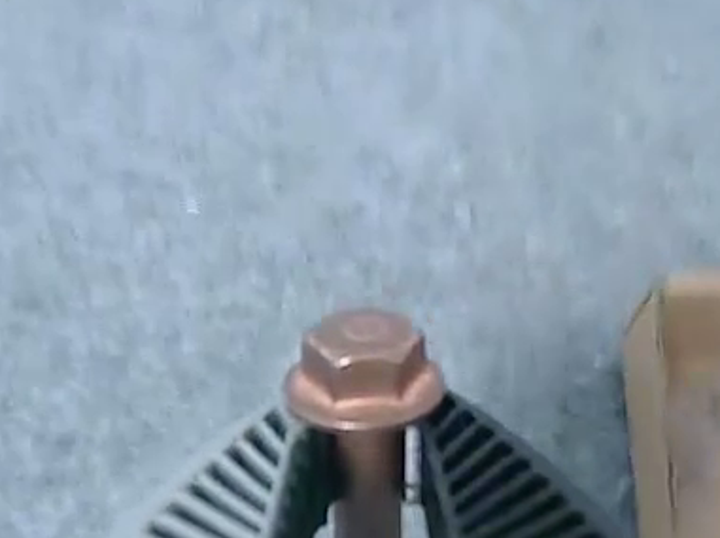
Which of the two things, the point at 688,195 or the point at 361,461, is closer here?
the point at 361,461

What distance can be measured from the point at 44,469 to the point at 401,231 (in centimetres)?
13.4

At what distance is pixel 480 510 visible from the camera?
9.6 cm

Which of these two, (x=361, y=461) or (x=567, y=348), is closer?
(x=361, y=461)

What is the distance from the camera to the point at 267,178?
0.30 metres

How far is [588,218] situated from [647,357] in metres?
0.07

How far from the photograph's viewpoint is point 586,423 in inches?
10.25

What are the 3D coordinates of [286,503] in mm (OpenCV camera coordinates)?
(-8, 27, 97)

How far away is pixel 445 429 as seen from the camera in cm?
11.0

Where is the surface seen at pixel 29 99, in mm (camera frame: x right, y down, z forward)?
(-121, -62, 331)

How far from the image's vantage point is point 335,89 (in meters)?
0.32

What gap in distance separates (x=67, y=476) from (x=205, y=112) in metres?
0.14

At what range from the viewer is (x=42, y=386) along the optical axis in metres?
0.28

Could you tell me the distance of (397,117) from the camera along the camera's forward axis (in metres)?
0.31

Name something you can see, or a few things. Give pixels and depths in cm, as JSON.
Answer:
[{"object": "copper bolt", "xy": [365, 495], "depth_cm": 11.5}]

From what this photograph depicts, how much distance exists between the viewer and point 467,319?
0.920ft

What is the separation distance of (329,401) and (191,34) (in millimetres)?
258
